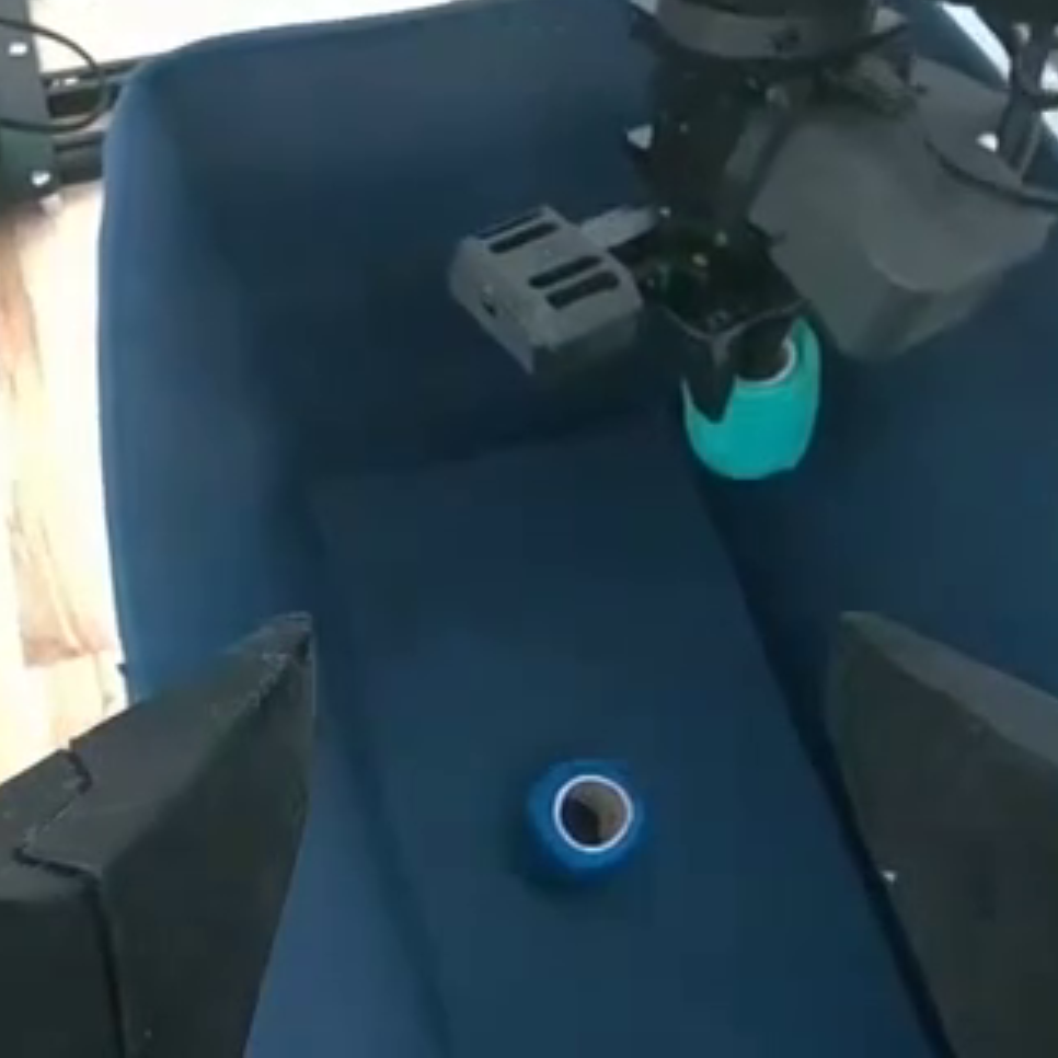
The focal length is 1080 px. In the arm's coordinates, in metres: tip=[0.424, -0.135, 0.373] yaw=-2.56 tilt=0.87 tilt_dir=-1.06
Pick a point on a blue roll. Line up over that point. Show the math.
Blue roll: pixel (586, 816)
Spot straight below the gripper: (420, 961)
Offset right in the image ≈ 0.065 m
Offset up in the image ≈ 0.053 m
Image right, in the arm's axes = (cos(yaw), sin(yaw)) = (cos(-2.56), sin(-2.56)) = (-0.836, -0.549)
Image up, in the arm's axes = (-sin(yaw), cos(yaw)) = (0.549, -0.836)
Move = offset right × image right + offset up × image up = 0.065 × (-0.836, -0.549) + 0.053 × (0.549, -0.836) = (-0.025, -0.080) m
Goal = tip + move = (0.424, -0.135) + (-0.025, -0.080) = (0.399, -0.215) m
Length of the move = √((-0.025)² + (-0.080)²) = 0.084 m
Lined up already (within 0.02 m)? 0.084 ≥ 0.02, so no
